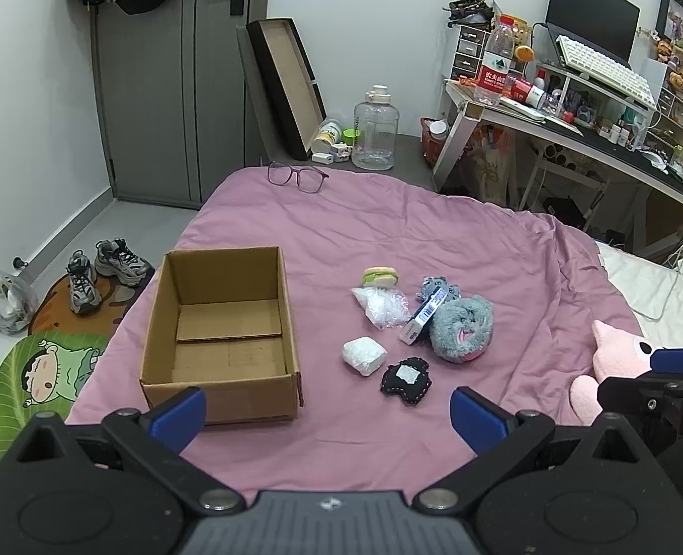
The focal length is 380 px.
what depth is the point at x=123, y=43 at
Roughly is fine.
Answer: 111cm
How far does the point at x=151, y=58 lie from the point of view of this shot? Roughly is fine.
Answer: 115cm
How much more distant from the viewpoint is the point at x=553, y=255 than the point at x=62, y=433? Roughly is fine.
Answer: 61cm
